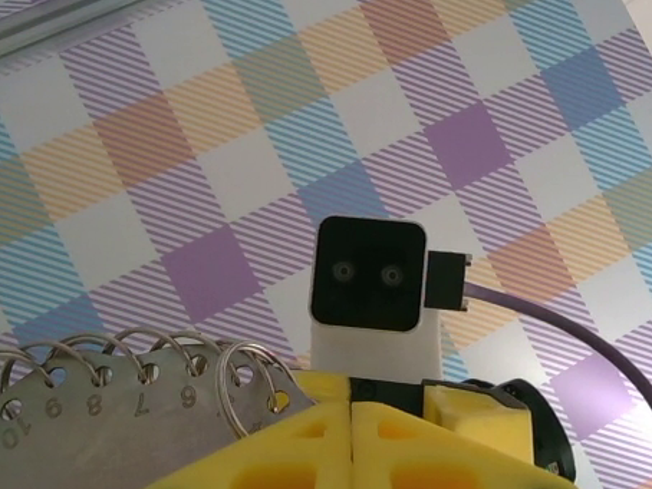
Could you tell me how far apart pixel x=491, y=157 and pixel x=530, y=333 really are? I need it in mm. Best guess: 227 mm.
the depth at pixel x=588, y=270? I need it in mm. Roughly 709 mm from the viewpoint.
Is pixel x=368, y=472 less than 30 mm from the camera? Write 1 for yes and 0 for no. 0
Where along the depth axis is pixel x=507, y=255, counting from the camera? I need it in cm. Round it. Close to 70 cm.
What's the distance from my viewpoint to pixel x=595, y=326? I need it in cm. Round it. It's roughly 71 cm from the lens.
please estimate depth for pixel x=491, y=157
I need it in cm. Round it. Roughly 70 cm from the viewpoint.
